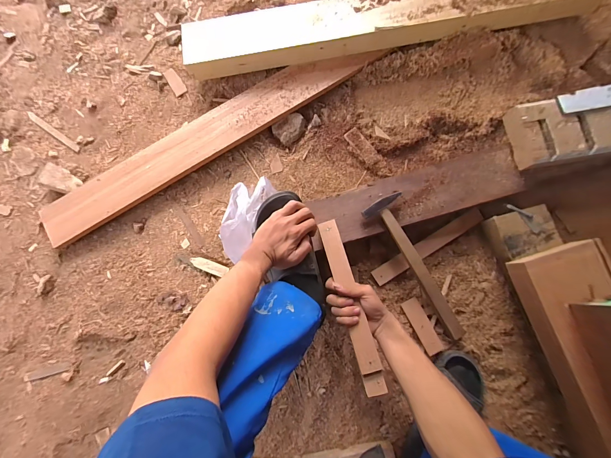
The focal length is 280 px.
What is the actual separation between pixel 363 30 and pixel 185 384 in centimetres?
81.2

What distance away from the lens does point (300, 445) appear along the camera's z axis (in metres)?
0.60

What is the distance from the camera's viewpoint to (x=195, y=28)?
727mm

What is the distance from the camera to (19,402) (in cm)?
62.6

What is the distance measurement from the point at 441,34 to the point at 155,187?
2.700ft

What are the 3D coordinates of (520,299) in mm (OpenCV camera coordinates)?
(448, 148, 594)

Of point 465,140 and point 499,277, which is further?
point 465,140

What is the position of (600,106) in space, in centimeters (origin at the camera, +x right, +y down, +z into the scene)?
(60.2, -25.1, 58.0)

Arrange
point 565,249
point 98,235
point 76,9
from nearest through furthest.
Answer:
point 565,249 < point 98,235 < point 76,9

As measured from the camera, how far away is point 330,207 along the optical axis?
62.3 centimetres

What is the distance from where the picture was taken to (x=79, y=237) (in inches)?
26.95

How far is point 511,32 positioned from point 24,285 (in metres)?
1.40

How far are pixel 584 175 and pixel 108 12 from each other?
4.441ft

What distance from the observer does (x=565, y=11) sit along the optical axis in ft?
2.40

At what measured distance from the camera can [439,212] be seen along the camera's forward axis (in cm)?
61.2

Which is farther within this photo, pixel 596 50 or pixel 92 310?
pixel 596 50

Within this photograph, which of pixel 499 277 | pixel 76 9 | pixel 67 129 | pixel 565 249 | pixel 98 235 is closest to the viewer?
pixel 565 249

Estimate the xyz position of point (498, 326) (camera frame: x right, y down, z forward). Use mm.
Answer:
(425, 214, 626)

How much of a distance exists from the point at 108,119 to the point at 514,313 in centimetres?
111.9

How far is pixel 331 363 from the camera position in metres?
0.63

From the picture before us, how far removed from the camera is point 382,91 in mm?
766

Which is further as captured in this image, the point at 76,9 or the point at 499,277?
the point at 76,9

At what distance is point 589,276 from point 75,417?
3.510 ft
